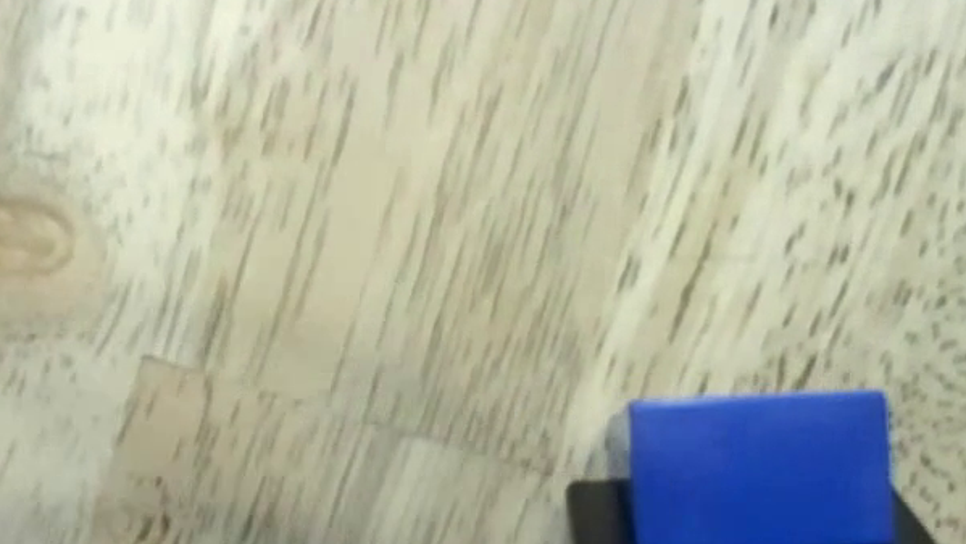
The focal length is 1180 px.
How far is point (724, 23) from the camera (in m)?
0.178
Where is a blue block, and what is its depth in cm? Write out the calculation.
Position in the image: (761, 481)
Edges: (630, 497), (890, 484)
Size in pixels = sqrt((890 - 630)**2 + (497 - 484)**2) = 260 px
Actual size ~ 3.2 cm
Distance from the camera = focal length * actual size / size in pixels = 1180 * 3.2 / 260 = 14.5 cm
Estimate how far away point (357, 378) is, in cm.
17.7
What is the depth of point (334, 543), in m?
0.178
